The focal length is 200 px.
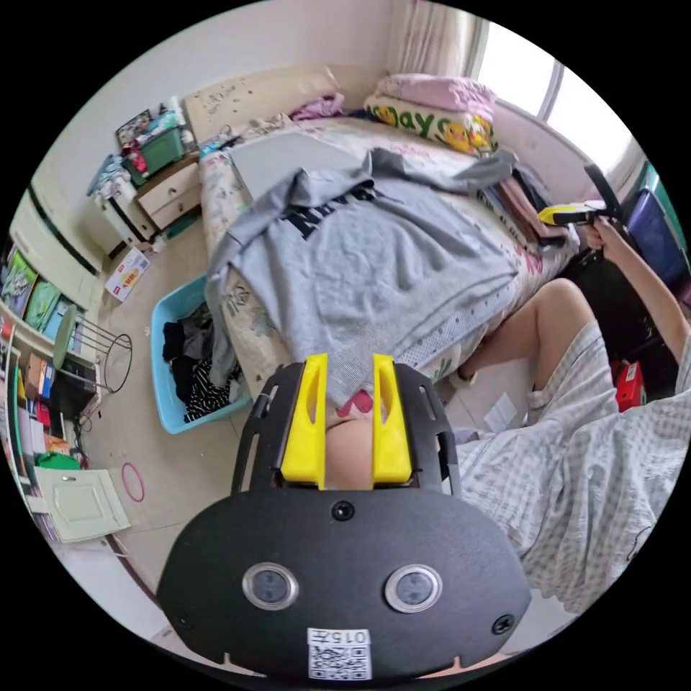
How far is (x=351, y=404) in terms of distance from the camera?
30.9 centimetres

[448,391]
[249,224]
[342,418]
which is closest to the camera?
[342,418]

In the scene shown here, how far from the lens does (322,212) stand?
436 millimetres

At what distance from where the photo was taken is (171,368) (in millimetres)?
599

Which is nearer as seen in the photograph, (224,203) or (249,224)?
(249,224)

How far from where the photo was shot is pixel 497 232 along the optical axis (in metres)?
0.48

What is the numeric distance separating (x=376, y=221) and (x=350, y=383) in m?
0.39

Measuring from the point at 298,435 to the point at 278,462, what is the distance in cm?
1.3

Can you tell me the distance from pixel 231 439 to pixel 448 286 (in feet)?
3.07

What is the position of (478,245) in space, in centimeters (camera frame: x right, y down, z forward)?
(34.7, -28.4, 42.8)

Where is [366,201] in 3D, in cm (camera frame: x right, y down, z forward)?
(4.8, -40.5, 45.7)

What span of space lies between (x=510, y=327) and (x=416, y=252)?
0.39 m

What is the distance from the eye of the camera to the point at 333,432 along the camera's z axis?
29.2 centimetres

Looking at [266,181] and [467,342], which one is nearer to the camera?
[467,342]

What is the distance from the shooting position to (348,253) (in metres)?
0.38

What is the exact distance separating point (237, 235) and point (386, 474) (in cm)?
51.2

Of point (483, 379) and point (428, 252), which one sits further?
point (483, 379)

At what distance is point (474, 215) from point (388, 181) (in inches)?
12.30

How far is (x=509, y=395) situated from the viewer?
2.731 feet

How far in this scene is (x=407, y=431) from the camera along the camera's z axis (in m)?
0.07

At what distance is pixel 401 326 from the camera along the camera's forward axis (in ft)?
1.07

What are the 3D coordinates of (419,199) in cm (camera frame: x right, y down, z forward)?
(21.7, -46.0, 48.3)

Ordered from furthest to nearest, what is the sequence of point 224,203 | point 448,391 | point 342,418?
point 448,391 > point 224,203 > point 342,418
